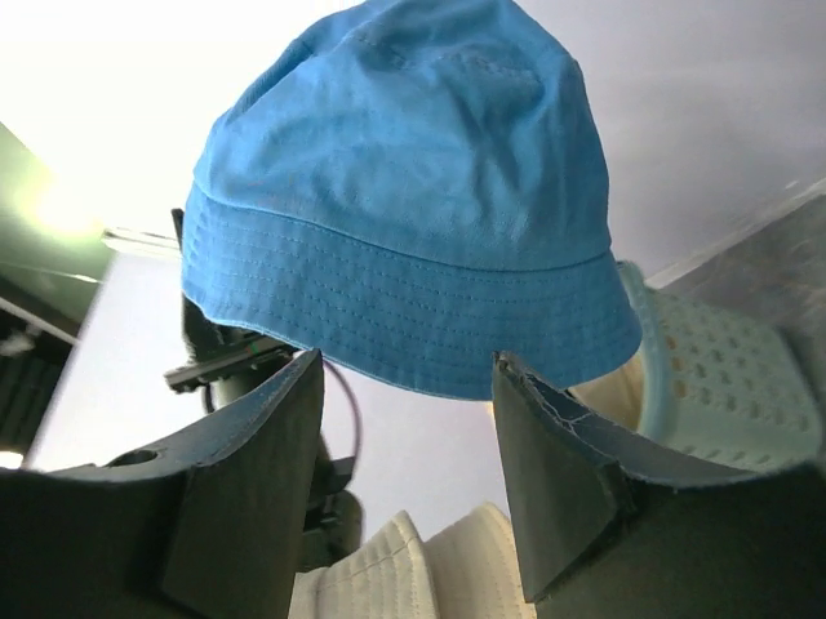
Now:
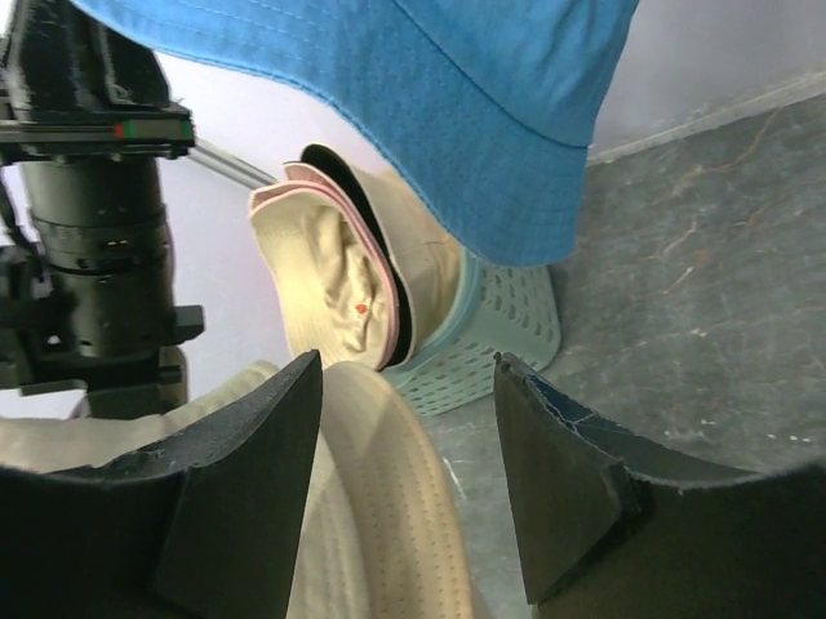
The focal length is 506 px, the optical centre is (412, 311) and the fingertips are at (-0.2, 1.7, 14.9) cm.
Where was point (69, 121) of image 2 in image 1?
[218, 355]
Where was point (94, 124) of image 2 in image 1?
[233, 351]
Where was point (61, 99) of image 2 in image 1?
[210, 344]
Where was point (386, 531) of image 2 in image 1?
out of view
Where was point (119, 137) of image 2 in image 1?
[250, 354]
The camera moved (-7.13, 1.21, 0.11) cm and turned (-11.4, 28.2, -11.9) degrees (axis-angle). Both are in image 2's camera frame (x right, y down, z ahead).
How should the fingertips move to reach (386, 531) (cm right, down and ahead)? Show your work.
In image 1: out of view, so can't triangulate
Estimated depth ≈ 17.8 cm
Right of the camera = (x - centre x) * depth / focal length = (386 - 412) * 17.8 / 506 = -0.9 cm
Down from the camera = (y - centre y) * depth / focal length = (531 - 311) * 17.8 / 506 = 7.7 cm
From the fingertips = (right, down, depth) - fingertips = (-0.9, 7.7, 17.8) - (-0.2, 1.7, 14.9) = (-0.7, 6.0, 2.9) cm
Is that point where the fingertips would close? no
